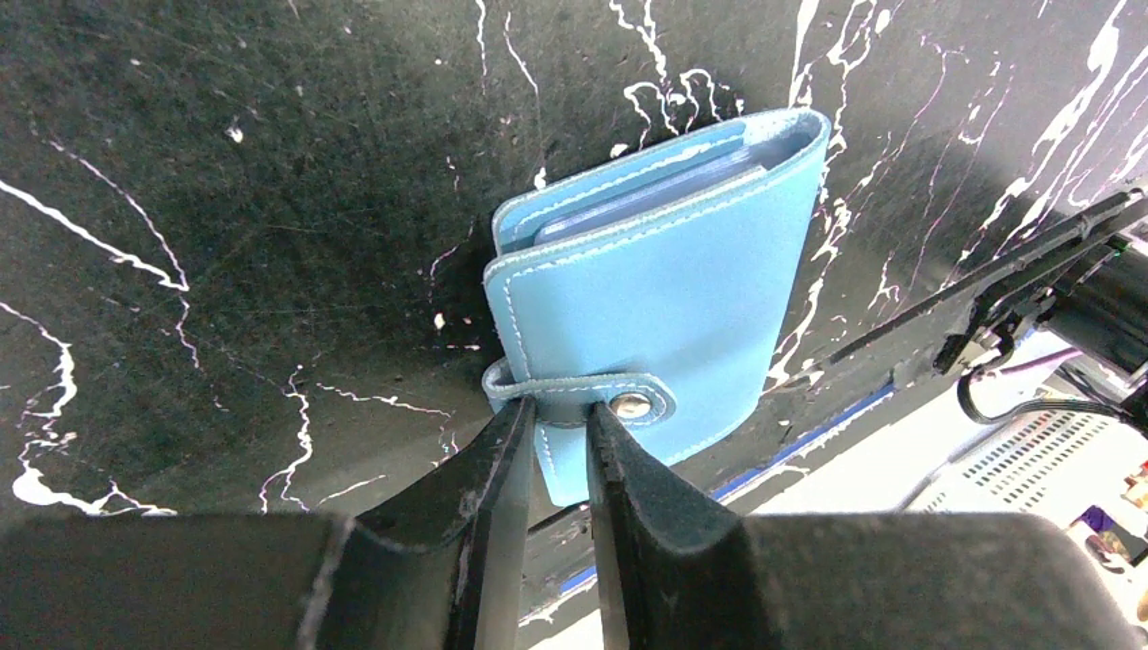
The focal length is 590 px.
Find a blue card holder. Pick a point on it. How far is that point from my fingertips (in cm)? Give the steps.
Where the fingertips would meet: at (554, 400), depth ≈ 14.9 cm
Blue card holder: at (639, 297), depth ≈ 12.2 cm
Forward = object depth - fingertip depth = 12.2 - 14.9 = -2.7 cm
Right of the fingertips ≈ 1.8 cm
Down from the fingertips ≈ -2.5 cm
Distance = √(forward² + right² + down²) = √((-2.7)² + 1.8² + (-2.5)²) = 4.1 cm
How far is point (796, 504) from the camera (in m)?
0.396
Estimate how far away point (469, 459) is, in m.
0.098
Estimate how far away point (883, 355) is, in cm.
29.1
